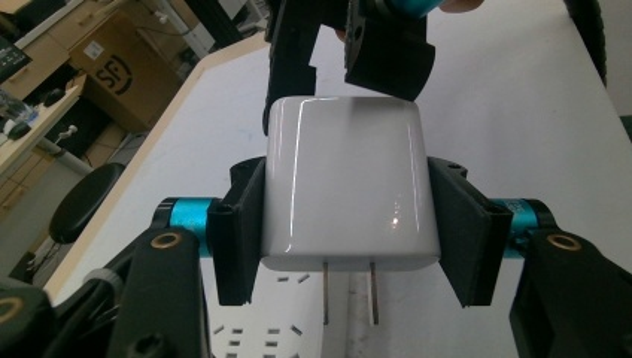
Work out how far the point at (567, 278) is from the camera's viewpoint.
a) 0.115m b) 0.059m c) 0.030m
b
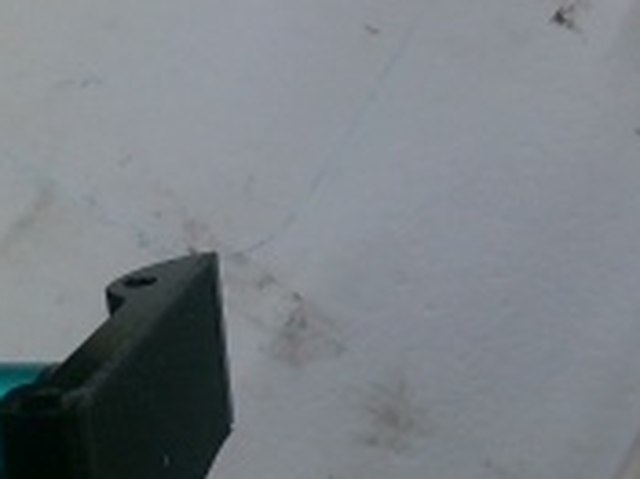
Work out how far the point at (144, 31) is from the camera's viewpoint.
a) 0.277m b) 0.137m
a
